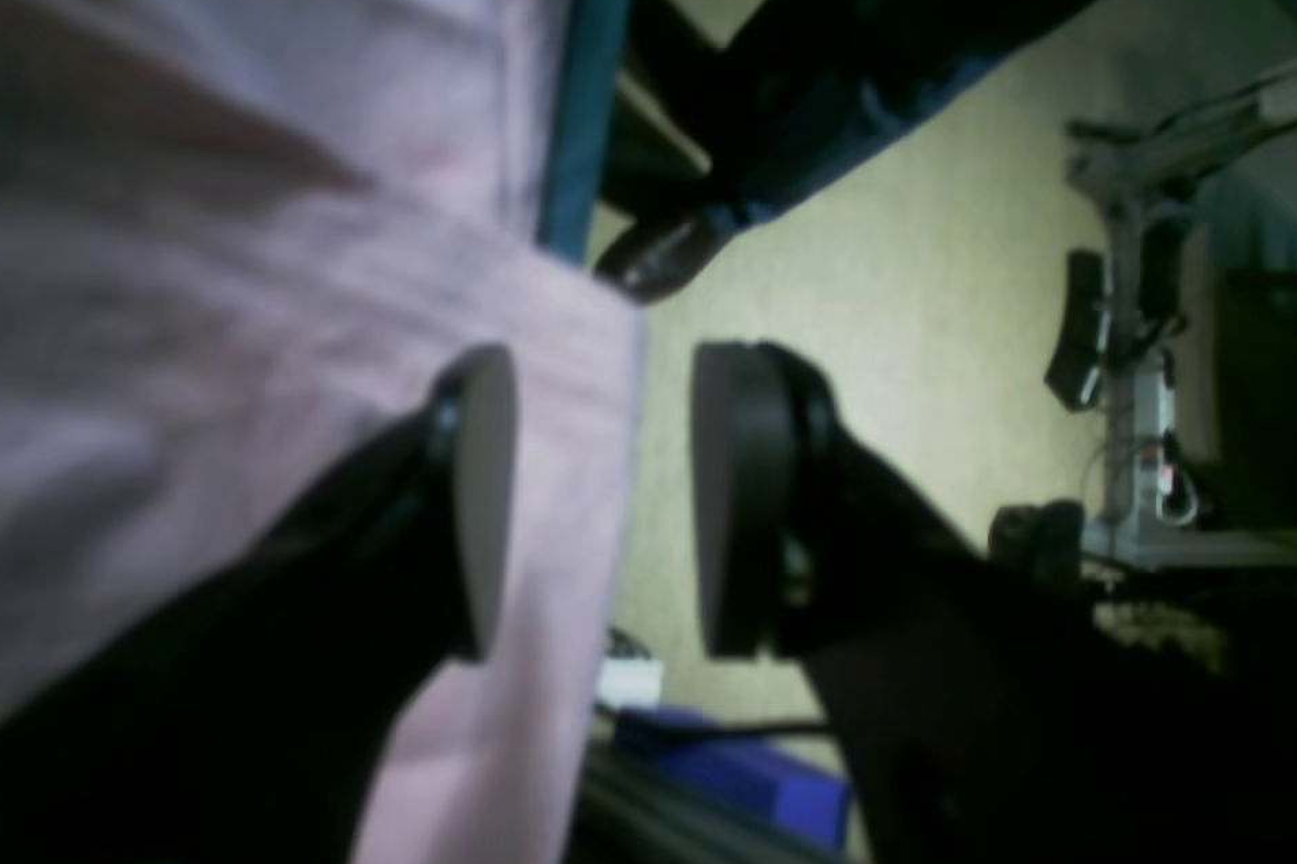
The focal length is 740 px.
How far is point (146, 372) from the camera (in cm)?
11.7
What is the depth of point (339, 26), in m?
0.14
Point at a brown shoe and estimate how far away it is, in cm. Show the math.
Pixel: (653, 259)
Edge pixels: (635, 225), (690, 280)
Apparent size = √((690 − 635)² + (280 − 225)²) = 78 px
Real size ≈ 11.1 cm
Distance from the camera = focal length × real size / apparent size = 740 × 11.1 / 78 = 105.3 cm
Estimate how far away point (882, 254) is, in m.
1.28
